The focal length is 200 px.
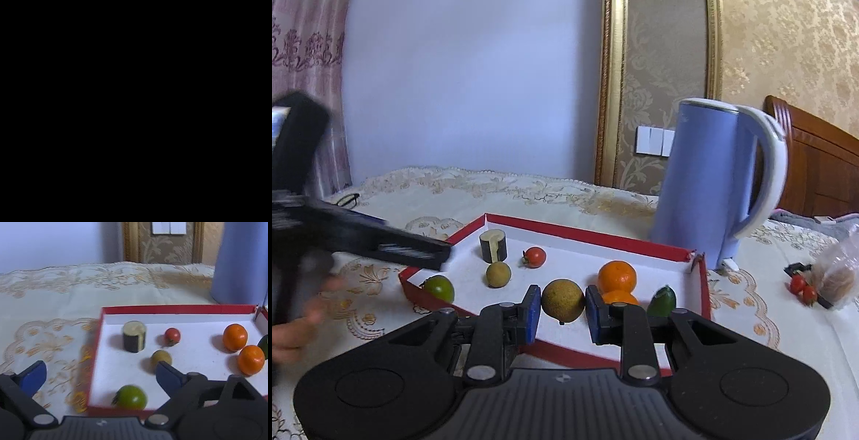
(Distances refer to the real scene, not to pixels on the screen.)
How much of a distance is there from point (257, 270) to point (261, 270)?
12 millimetres

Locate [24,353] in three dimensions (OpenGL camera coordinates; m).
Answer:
(-0.174, -0.039, -0.277)

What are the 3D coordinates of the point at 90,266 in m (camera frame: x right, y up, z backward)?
(-0.133, 0.200, -0.575)

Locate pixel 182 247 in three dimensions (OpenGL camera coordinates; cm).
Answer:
(24.9, 39.1, -86.4)

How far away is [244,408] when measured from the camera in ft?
0.205

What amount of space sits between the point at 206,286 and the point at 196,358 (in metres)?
0.273

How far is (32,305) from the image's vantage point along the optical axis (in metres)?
0.393

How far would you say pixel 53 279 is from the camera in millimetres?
498

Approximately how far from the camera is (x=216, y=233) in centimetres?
90.2

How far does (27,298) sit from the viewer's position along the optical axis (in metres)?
0.417

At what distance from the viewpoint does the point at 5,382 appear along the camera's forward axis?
8.1cm

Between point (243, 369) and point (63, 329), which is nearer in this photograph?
point (243, 369)

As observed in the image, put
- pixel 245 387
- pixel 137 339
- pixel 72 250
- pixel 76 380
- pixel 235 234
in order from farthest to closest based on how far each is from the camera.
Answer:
pixel 72 250
pixel 235 234
pixel 137 339
pixel 76 380
pixel 245 387

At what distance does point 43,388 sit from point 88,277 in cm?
35.4

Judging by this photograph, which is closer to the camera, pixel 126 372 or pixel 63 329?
pixel 126 372

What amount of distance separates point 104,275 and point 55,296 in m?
0.156

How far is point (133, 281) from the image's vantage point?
0.489 m

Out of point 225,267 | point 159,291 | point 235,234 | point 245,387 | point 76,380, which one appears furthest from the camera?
point 159,291

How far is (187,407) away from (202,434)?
19 mm

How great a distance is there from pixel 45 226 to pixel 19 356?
2.300ft

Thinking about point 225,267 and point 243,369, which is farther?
point 225,267

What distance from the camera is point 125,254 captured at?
80.1 cm

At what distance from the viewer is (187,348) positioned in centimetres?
29.9
